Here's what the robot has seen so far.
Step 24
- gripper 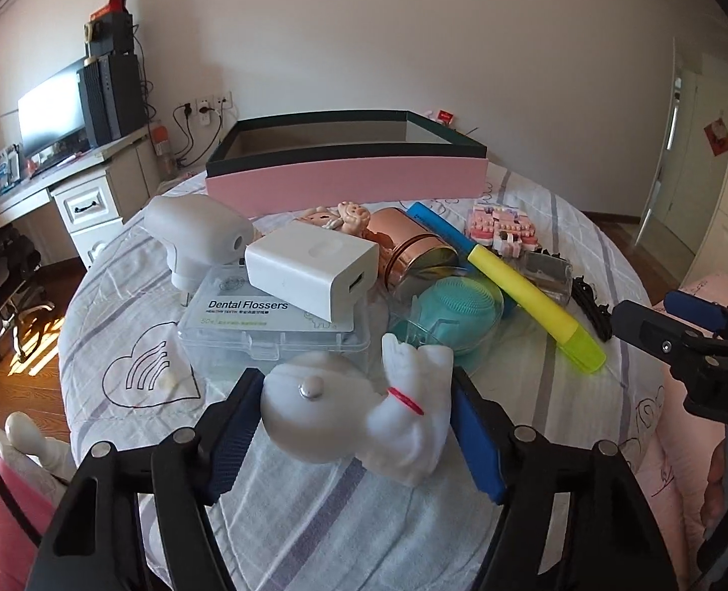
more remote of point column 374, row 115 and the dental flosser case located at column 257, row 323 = point column 374, row 115
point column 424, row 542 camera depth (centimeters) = 8.5
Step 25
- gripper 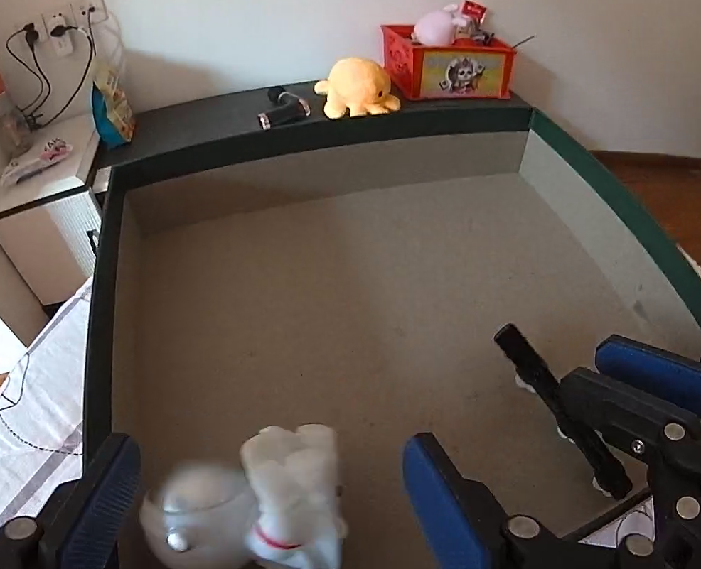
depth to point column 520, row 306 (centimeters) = 22.6
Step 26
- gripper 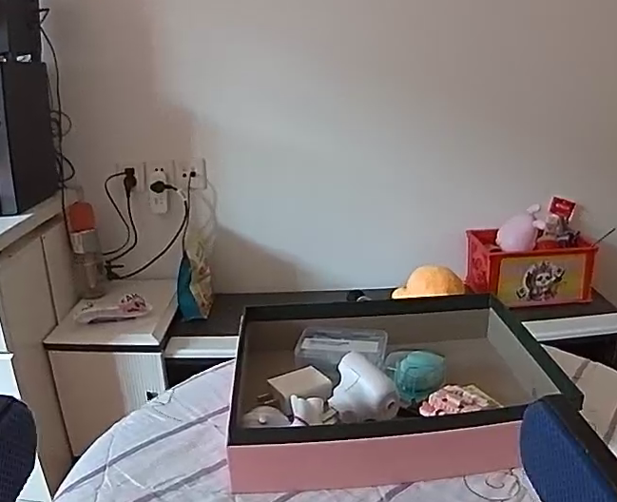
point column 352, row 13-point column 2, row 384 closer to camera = point column 2, row 384
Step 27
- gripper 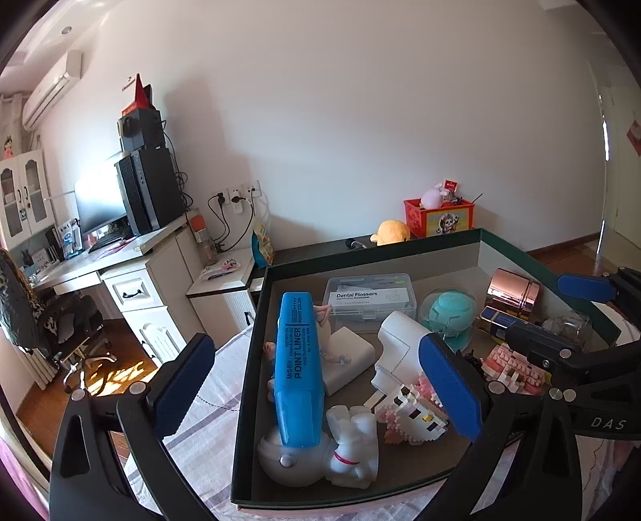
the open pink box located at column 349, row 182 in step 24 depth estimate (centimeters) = 27.3
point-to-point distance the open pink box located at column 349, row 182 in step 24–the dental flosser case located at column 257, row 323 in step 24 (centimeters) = 19.0
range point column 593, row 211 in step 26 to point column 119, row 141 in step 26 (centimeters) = 141.6
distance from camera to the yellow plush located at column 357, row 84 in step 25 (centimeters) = 93.9
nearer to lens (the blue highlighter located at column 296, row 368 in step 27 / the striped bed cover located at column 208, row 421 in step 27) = blue highlighter
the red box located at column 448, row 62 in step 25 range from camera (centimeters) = 102.8
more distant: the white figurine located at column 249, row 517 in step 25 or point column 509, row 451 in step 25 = point column 509, row 451 in step 25
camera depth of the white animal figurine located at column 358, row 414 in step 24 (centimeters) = 9.5
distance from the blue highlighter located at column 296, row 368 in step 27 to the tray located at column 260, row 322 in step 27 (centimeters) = 8.0
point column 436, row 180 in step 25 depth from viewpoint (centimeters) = 29.4
